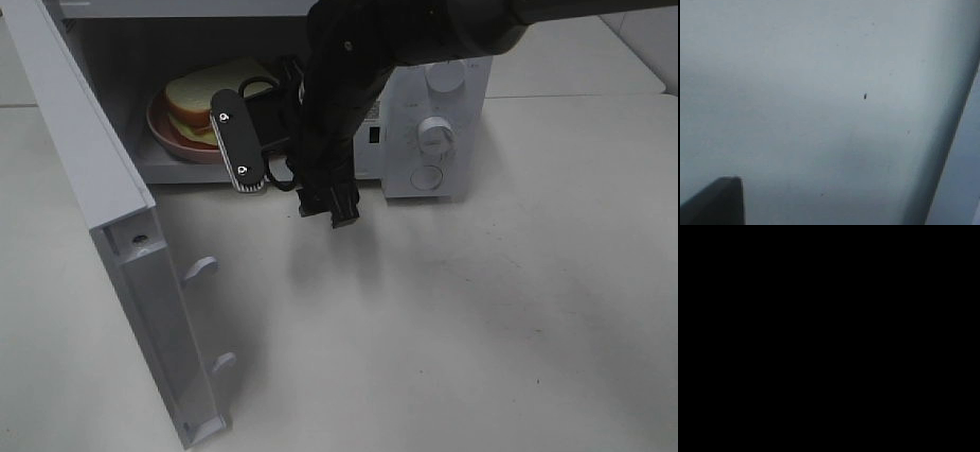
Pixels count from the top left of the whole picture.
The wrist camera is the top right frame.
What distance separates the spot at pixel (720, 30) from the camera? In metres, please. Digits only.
0.183
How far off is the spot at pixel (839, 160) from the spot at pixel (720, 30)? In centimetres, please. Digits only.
8.0
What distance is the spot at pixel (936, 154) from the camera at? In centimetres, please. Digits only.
24.4
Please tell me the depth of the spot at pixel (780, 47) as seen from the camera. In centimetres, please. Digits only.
19.4
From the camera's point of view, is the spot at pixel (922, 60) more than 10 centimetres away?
Yes.
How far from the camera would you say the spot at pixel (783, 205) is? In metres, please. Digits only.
0.216
